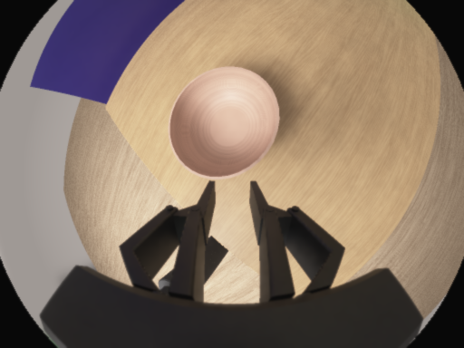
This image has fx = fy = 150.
**Question:** Could you estimate how far the bowl @ (223, 122) is from the fingertips of the gripper?
A: 126 mm B: 232 mm C: 68 mm
**Answer:** A

**Question:** Left of the end effector or right of it, where's point (169, 108)?
A: right B: left
**Answer:** B

**Question:** What advance is still needed to bring the fingertips level with point (207, 48)?
A: 170 mm B: 420 mm C: 660 mm D: 267 mm
**Answer:** A

**Question:** What is the projected distance from the fingertips to point (217, 156) along the approach direction?
A: 60 mm B: 93 mm
**Answer:** B

**Question:** Distance the end effector must still advance to draw level with point (169, 108)?
A: 158 mm B: 358 mm C: 238 mm D: 540 mm
**Answer:** A

**Question:** I'm aiming for point (207, 48): left or right from here?
A: right B: left
**Answer:** B

**Question:** The gripper must shift which way to line up with point (217, 156), left or right?
A: right B: left
**Answer:** B

